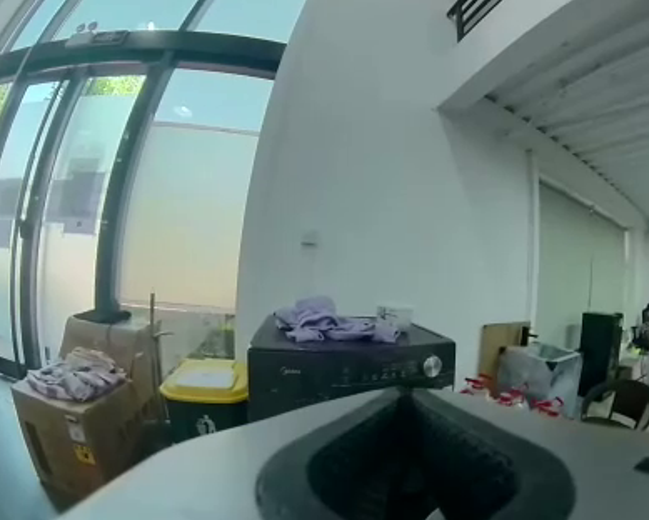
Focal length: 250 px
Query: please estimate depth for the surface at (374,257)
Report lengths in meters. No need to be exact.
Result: 1.55 meters.
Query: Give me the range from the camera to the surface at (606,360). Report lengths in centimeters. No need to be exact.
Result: 154 centimeters.
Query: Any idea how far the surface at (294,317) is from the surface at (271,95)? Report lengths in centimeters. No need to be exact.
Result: 140 centimeters.
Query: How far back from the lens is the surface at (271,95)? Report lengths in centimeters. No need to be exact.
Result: 149 centimeters.
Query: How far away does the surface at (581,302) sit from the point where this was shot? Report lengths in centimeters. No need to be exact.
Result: 213 centimeters.
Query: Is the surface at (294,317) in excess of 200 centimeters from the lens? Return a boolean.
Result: False
